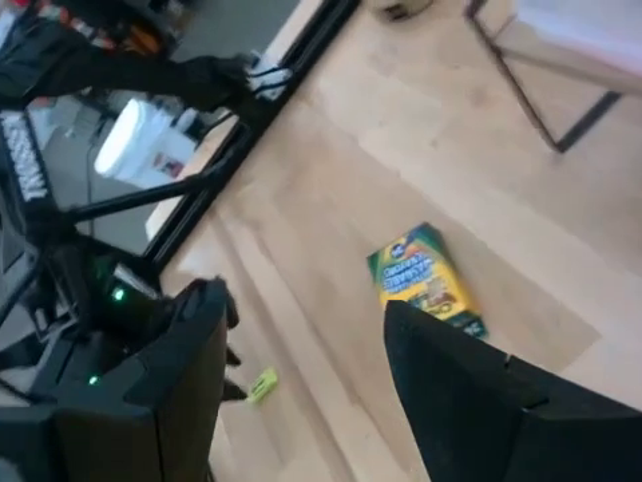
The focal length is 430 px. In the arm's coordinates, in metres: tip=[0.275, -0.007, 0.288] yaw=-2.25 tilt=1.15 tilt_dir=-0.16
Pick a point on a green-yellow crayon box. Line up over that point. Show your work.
Green-yellow crayon box: at (413, 272)
Going straight down, the gripper lands at: (618, 433)
Offset right in the image ≈ -0.101 m
Offset up in the image ≈ 0.147 m
Image right, in the arm's axes = (cos(yaw), sin(yaw)) = (cos(-2.25), sin(-2.25)) = (-0.628, -0.778)
Image up, in the arm's axes = (-sin(yaw), cos(yaw)) = (0.778, -0.628)
Move = offset right · image right + offset up · image up = -0.101 · (-0.628, -0.778) + 0.147 · (0.778, -0.628) = (0.178, -0.014) m
New position = tip + move = (0.275, -0.007) + (0.178, -0.014) = (0.453, -0.021) m
Distance to move = √(0.178² + (-0.014)²) = 0.179 m
Already lined up (within 0.02 m)? 0.179 ≥ 0.02, so no
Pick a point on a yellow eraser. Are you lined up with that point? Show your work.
Yellow eraser: at (265, 383)
Going straight down, the gripper lands at: (618, 433)
Offset right in the image ≈ -0.323 m
Offset up in the image ≈ 0.089 m
Image right, in the arm's axes = (cos(yaw), sin(yaw)) = (cos(-2.25), sin(-2.25)) = (-0.628, -0.778)
Image up, in the arm's axes = (-sin(yaw), cos(yaw)) = (0.778, -0.628)
Move = offset right · image right + offset up · image up = -0.323 · (-0.628, -0.778) + 0.089 · (0.778, -0.628) = (0.272, 0.195) m
New position = tip + move = (0.275, -0.007) + (0.272, 0.195) = (0.547, 0.188) m
Distance to move = √(0.272² + 0.195²) = 0.335 m
Lined up (within 0.02 m)? 0.335 ≥ 0.02, so no
